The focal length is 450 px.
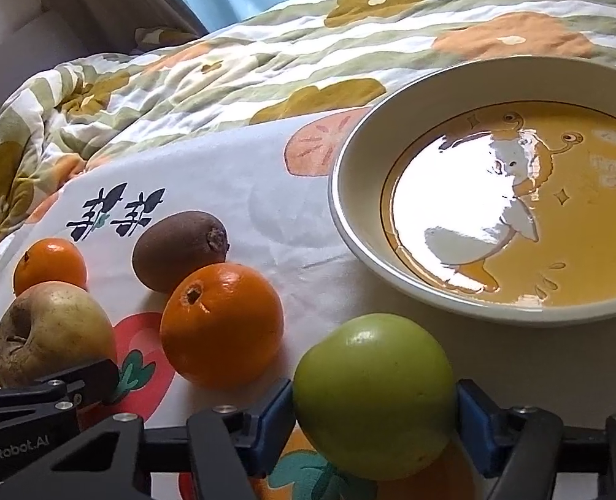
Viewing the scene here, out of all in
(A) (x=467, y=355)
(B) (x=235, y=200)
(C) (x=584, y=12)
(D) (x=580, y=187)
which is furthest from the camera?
(C) (x=584, y=12)

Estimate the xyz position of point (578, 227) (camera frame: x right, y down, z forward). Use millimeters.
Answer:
(125, -12, 186)

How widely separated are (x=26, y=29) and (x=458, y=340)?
6.010 ft

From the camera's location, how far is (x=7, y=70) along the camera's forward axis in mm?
1246

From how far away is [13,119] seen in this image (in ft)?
3.127

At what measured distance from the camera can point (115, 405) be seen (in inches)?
8.98

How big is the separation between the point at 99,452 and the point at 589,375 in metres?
0.165

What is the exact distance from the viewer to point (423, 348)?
0.124 m

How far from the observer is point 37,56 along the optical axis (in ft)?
4.479

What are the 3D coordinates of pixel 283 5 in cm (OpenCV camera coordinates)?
(-9.3, -72.4, 122.0)

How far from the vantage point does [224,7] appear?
1579 mm

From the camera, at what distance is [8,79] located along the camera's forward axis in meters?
1.244

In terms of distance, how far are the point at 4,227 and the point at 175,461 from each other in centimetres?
113.7

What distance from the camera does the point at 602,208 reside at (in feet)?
0.613

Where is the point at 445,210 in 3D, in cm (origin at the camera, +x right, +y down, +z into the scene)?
(6.9, -2.1, 22.4)

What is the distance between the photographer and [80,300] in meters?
0.215

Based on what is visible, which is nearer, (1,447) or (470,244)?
(1,447)

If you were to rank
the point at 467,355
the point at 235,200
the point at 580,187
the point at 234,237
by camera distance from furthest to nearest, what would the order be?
the point at 235,200 > the point at 234,237 > the point at 580,187 > the point at 467,355

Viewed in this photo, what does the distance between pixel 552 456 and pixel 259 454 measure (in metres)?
0.061

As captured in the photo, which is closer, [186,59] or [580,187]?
[580,187]

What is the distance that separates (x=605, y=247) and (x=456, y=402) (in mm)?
113

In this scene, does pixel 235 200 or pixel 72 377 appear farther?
pixel 235 200

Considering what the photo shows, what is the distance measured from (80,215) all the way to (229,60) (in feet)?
2.642
